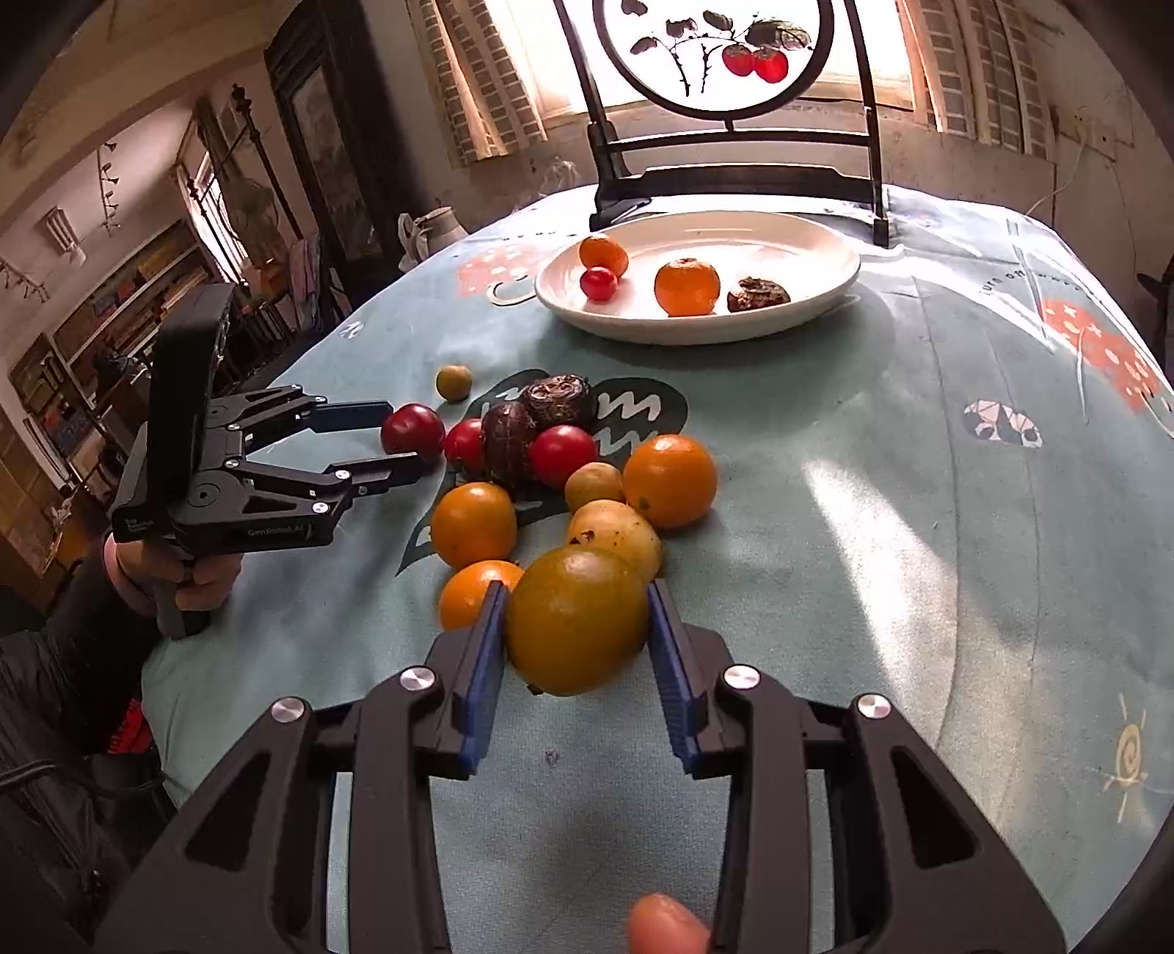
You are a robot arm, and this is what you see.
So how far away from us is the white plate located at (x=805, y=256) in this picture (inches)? 12.5 inches
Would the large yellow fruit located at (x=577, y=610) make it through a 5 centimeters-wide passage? yes
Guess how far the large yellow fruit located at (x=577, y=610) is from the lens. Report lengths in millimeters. 101 millimeters
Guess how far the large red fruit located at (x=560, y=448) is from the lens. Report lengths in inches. 8.1 inches
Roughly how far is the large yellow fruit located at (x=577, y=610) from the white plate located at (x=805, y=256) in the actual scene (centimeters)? 36.3 centimeters
